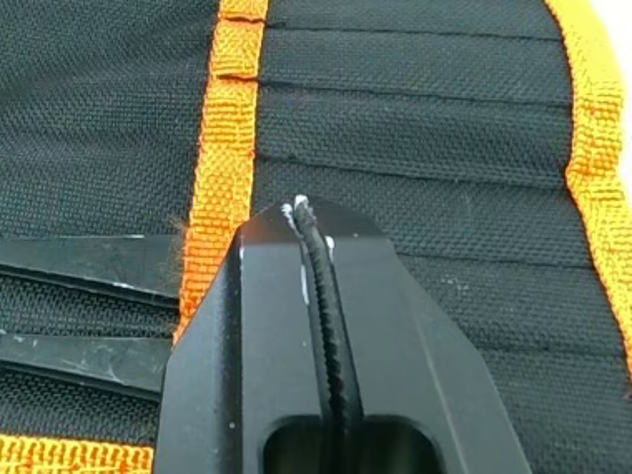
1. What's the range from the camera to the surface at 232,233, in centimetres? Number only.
10.5
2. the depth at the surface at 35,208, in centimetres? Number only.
10.7
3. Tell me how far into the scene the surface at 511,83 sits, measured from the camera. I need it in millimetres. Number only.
127
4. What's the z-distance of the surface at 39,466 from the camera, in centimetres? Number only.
8.8
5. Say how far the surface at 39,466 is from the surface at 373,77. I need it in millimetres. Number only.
87
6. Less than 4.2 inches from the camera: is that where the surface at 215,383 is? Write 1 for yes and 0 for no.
1
